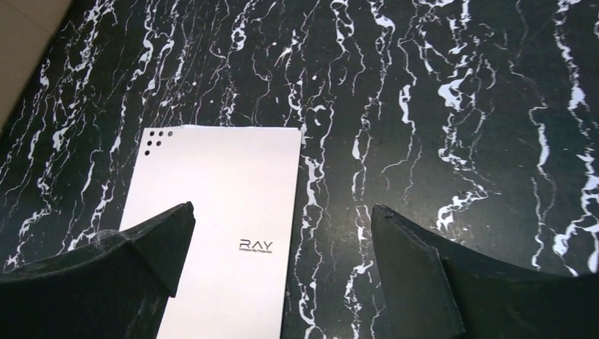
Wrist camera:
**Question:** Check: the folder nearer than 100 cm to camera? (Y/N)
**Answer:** Y

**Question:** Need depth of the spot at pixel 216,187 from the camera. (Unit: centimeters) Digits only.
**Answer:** 42.0

